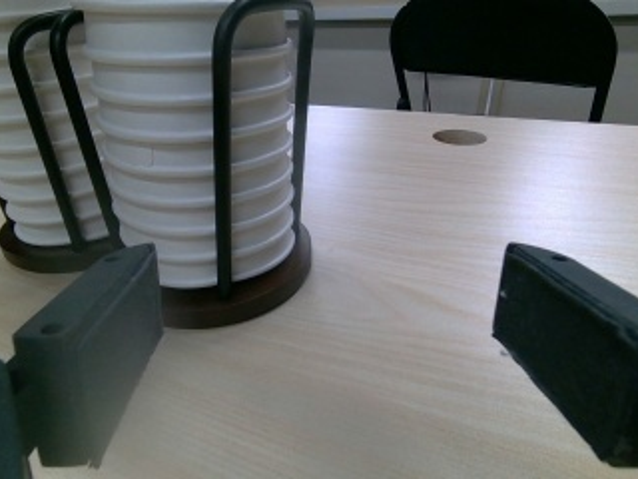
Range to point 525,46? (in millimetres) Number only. 845
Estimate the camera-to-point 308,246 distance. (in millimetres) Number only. 238
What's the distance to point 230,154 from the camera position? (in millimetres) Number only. 163
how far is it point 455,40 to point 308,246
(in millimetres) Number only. 851
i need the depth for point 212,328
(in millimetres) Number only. 195
